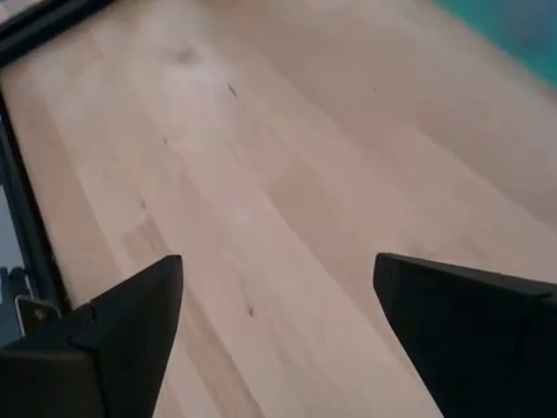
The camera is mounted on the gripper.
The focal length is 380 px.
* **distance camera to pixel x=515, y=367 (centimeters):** 6.2
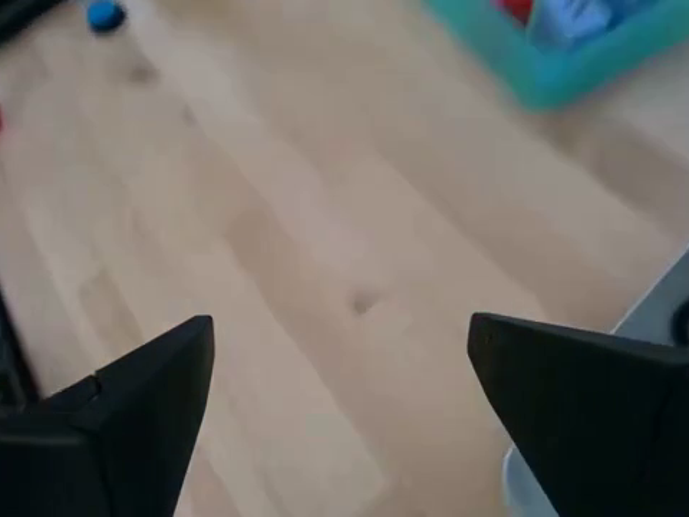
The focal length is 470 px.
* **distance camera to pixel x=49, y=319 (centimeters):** 37.4
